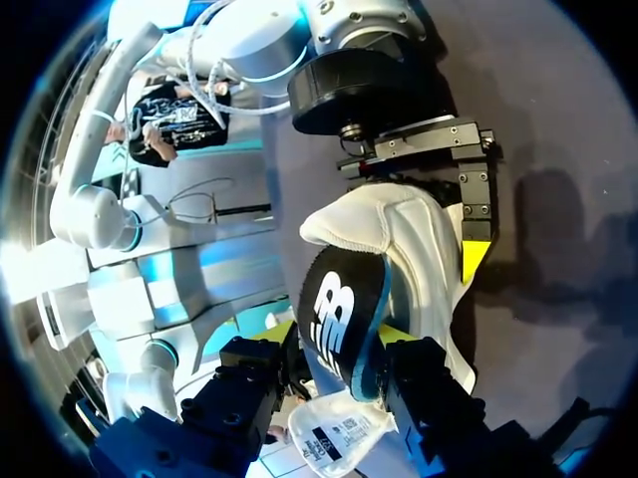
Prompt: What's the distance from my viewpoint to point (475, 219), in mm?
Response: 109 millimetres

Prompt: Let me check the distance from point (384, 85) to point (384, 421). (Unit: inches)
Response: 9.0 inches

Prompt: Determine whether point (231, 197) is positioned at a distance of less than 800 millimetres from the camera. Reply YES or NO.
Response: NO

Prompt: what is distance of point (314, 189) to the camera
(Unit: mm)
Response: 317 millimetres

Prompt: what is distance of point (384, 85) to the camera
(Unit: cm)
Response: 7.2 centimetres

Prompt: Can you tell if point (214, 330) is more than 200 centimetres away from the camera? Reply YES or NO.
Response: NO

